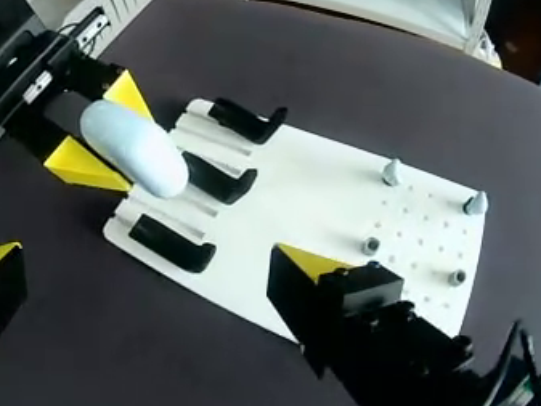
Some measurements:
nearest to cam (the spot at (376, 227)|the spot at (158, 119)): the spot at (376, 227)
farther one between the spot at (126, 188) and the spot at (312, 191): the spot at (312, 191)
the black stands at (209, 178) distance from viewpoint: 252 mm
which nearer the spot at (195, 146) vs the spot at (97, 185): the spot at (97, 185)
distance from camera to the spot at (256, 215): 262 mm
